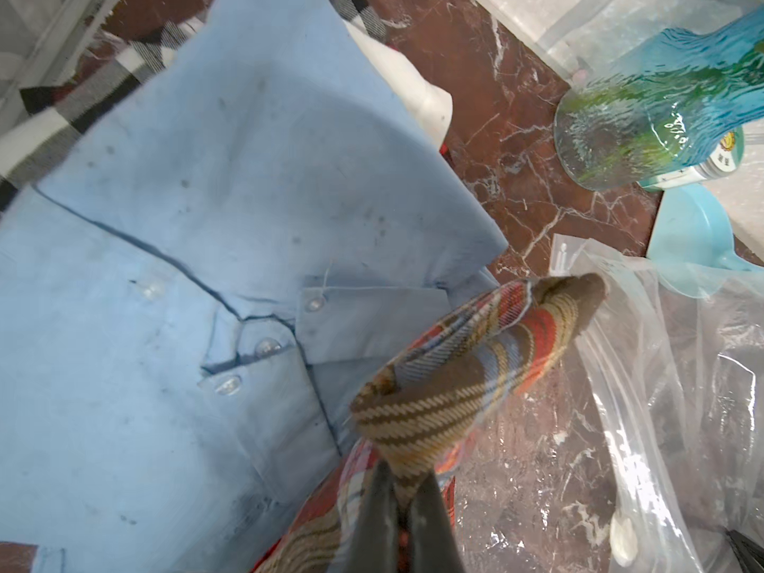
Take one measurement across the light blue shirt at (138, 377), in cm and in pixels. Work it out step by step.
Physical size ≈ 27.6 cm
Edges: (1, 539), (387, 86)
Apparent size = √((387 − 1)² + (539 − 86)²) = 595 px
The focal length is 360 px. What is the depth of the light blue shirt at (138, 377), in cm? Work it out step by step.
Distance = focal length × physical size / apparent size = 360 × 27.6 / 595 = 16.7 cm
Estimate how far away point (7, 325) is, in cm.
13.6
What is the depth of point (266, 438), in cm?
20.0
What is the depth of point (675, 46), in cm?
33.0
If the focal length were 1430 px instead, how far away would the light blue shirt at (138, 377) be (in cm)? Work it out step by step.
Distance = focal length × physical size / apparent size = 1430 × 27.6 / 595 = 66.3 cm
